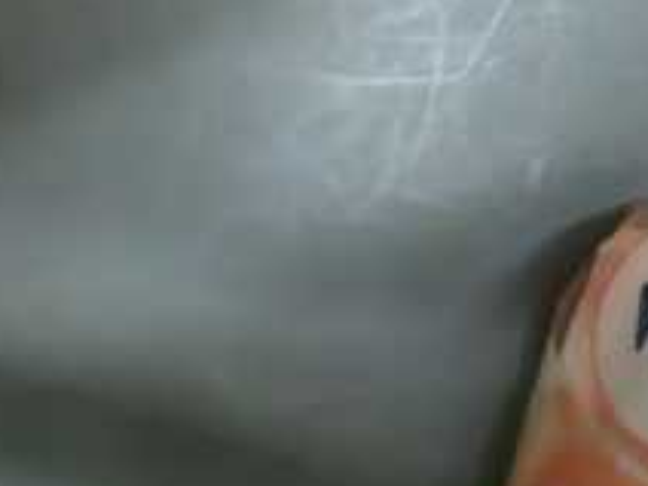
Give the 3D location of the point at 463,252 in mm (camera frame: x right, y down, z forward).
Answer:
(17, 1, 121)

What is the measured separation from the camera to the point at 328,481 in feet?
0.419

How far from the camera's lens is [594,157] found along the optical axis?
0.388 ft

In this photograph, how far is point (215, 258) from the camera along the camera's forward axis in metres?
0.120

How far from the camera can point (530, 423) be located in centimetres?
11.0

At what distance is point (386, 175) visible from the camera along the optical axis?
0.118m

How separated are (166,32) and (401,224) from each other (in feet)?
0.118

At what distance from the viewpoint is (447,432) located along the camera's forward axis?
126 mm

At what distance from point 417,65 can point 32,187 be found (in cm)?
4.8

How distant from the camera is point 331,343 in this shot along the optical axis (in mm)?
123

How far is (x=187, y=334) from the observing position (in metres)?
0.122

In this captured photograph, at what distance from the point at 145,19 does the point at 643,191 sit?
0.062 metres

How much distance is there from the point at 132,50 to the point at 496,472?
68 millimetres

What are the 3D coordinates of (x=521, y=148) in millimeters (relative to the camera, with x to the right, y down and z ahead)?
(23, -11, 118)

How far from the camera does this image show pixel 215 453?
126 millimetres

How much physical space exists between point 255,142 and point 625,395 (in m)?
0.050

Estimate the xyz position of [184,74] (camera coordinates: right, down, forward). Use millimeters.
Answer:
(-16, -20, 115)
